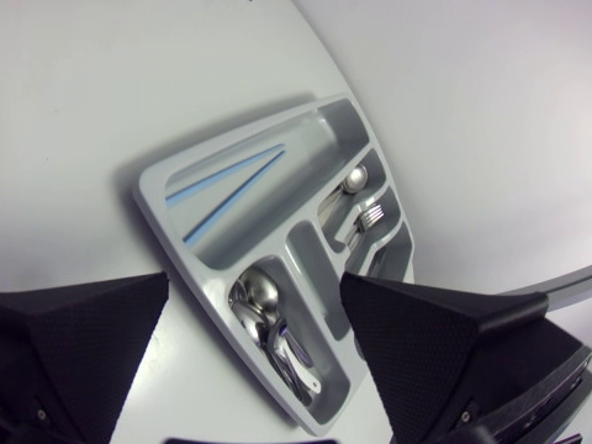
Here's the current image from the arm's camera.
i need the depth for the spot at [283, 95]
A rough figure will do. 36 centimetres.
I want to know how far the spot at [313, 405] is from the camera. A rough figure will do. 25 centimetres.
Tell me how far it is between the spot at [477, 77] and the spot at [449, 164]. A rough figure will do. 23 centimetres.
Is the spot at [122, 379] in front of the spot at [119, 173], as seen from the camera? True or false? True.
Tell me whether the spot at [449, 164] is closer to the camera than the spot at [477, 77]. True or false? False.
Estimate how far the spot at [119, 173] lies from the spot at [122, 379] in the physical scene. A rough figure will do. 15 centimetres.
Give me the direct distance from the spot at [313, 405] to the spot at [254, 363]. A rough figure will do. 13 centimetres.
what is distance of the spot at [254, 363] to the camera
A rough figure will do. 18 centimetres.
